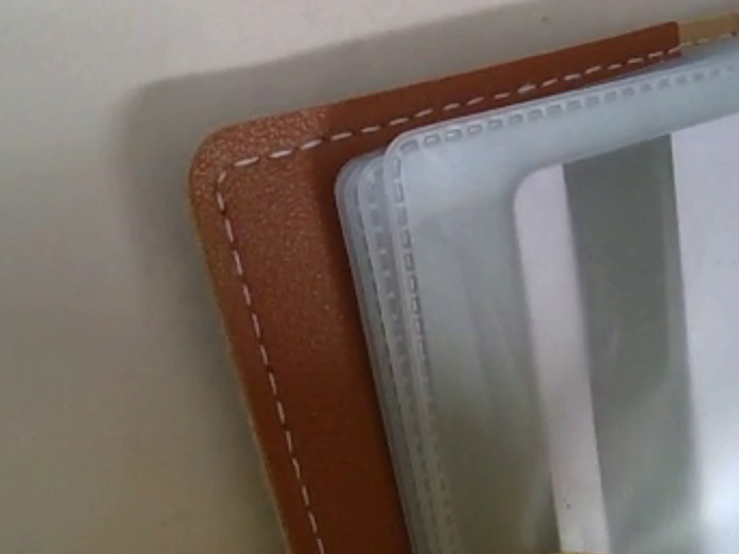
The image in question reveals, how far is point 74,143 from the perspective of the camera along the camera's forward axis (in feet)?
0.25

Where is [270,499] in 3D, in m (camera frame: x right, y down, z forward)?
(-0.010, 0.023, 0.087)

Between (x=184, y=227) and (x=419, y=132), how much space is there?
23mm

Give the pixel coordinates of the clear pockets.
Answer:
(455, 412)

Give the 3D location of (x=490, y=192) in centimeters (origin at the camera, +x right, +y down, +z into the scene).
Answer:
(1.1, -0.8, 7.9)

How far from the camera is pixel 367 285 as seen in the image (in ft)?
0.25

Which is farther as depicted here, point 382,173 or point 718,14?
point 718,14

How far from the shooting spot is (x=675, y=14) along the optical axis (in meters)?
0.10

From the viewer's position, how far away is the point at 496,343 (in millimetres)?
82

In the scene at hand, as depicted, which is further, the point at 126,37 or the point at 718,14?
the point at 718,14

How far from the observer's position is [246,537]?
87 millimetres

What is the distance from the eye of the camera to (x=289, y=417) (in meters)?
0.08

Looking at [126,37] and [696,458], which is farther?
[696,458]

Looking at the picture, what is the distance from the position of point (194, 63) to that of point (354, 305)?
0.086 feet

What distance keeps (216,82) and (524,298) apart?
0.04 meters

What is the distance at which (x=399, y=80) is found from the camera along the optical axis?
8.5 centimetres

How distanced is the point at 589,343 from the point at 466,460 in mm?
17

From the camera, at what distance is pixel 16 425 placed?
77 mm
